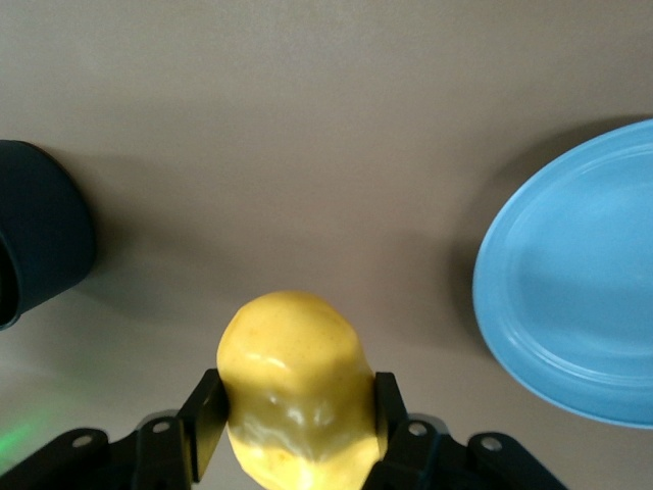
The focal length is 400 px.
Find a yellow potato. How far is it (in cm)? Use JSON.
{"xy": [296, 373], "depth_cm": 13.2}
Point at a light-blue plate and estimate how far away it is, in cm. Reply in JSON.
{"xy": [563, 273], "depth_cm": 25.4}
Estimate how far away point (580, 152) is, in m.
0.212
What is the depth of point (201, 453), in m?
0.125
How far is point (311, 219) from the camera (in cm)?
30.9
